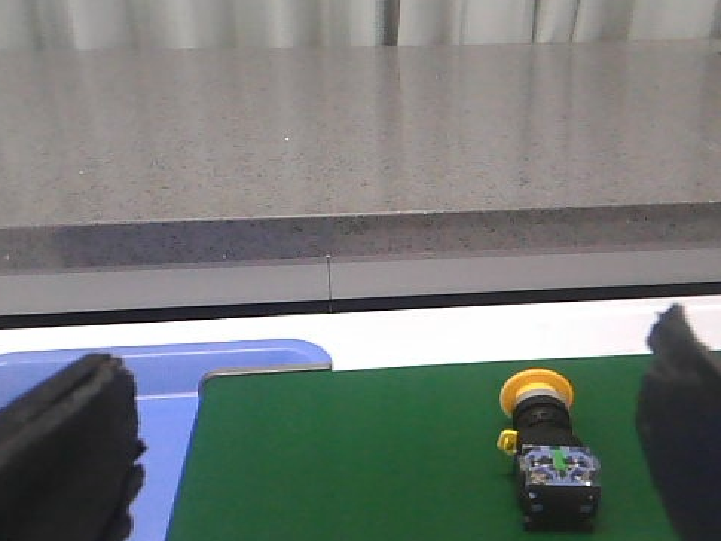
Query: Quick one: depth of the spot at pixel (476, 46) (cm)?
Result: About 116.6cm.
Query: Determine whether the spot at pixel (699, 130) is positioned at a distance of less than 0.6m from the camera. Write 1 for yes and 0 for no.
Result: 0
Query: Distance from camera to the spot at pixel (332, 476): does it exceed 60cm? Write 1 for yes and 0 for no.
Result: 0
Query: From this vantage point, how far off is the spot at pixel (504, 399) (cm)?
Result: About 39.5cm.
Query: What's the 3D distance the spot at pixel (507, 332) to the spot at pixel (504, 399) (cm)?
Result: About 21.2cm.
